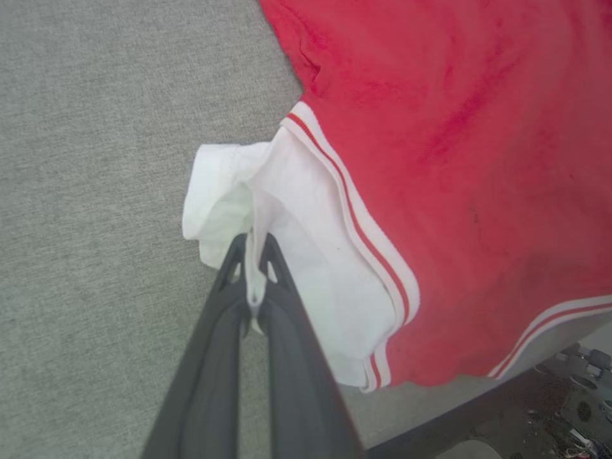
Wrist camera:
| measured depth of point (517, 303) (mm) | 191 |
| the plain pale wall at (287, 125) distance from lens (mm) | Can't see any plain pale wall |
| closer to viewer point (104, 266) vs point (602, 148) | point (104, 266) |
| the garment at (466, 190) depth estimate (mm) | 177 |
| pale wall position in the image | Not found |
